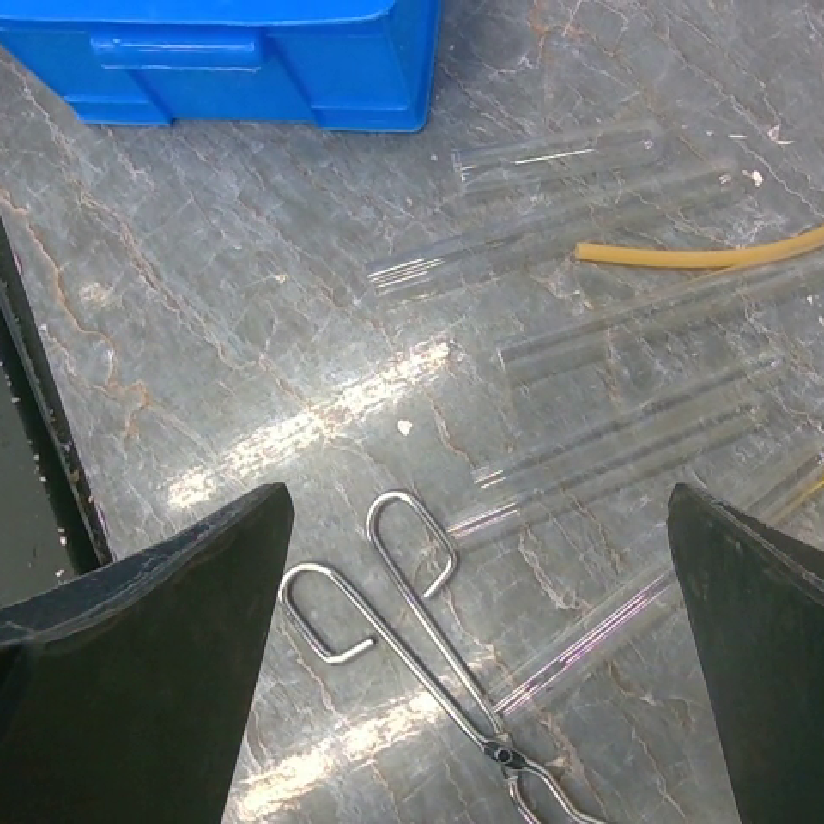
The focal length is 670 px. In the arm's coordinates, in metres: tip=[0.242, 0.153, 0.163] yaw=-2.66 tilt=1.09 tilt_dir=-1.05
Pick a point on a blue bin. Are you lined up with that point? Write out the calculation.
Blue bin: at (335, 64)
Going straight down, the gripper lands at: (505, 537)
Gap right in the picture ≈ -0.066 m
Gap up in the picture ≈ 0.195 m
Picture right, in the arm's axes = (cos(yaw), sin(yaw)) = (cos(-2.66), sin(-2.66)) = (-0.886, -0.463)
Picture up, in the arm's axes = (-sin(yaw), cos(yaw)) = (0.463, -0.886)
Move = gap right × picture right + gap up × picture up = -0.066 × (-0.886, -0.463) + 0.195 × (0.463, -0.886) = (0.149, -0.142) m
New position = tip + move = (0.242, 0.153) + (0.149, -0.142) = (0.391, 0.011) m
Length of the move = √(0.149² + (-0.142)²) = 0.206 m
Lined up (within 0.02 m)? 0.206 ≥ 0.02, so no
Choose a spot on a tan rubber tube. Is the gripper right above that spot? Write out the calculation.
Tan rubber tube: at (720, 258)
Going straight down, the gripper lands at: (505, 537)
Gap right in the picture ≈ 0.101 m
Gap up in the picture ≈ 0.124 m
Picture right, in the arm's axes = (cos(yaw), sin(yaw)) = (cos(-2.66), sin(-2.66)) = (-0.886, -0.463)
Picture up, in the arm's axes = (-sin(yaw), cos(yaw)) = (0.463, -0.886)
Move = gap right × picture right + gap up × picture up = 0.101 × (-0.886, -0.463) + 0.124 × (0.463, -0.886) = (-0.032, -0.157) m
New position = tip + move = (0.242, 0.153) + (-0.032, -0.157) = (0.210, -0.004) m
Length of the move = √((-0.032)² + (-0.157)²) = 0.160 m
Lined up (within 0.02 m)? 0.160 ≥ 0.02, so no
